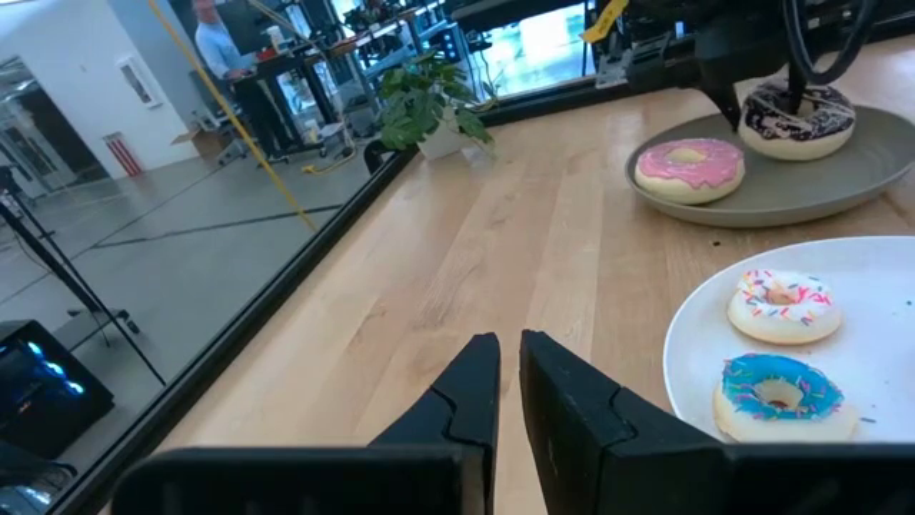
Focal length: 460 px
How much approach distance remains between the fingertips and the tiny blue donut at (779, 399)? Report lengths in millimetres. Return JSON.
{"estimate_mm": 79}
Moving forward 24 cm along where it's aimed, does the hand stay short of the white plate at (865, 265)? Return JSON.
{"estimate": false}
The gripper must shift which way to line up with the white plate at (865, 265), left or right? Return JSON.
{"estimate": "right"}
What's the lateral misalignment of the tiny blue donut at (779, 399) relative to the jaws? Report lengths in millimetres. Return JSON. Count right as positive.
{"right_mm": 135}
